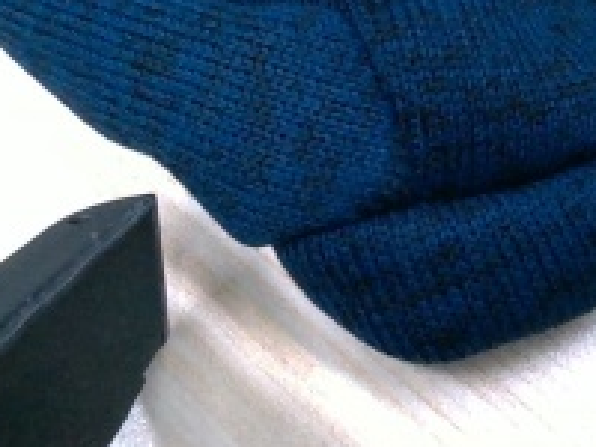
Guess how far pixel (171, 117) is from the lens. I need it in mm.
Depth: 83 millimetres.
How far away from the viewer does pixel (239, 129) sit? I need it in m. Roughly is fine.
Around 0.08 metres.
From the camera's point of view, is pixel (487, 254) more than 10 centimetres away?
No.
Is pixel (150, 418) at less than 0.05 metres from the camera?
No.
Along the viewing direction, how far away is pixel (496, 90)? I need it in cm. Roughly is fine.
Pixel (496, 90) sits about 8 centimetres away.
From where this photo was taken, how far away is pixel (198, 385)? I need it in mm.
Looks like 102 millimetres.
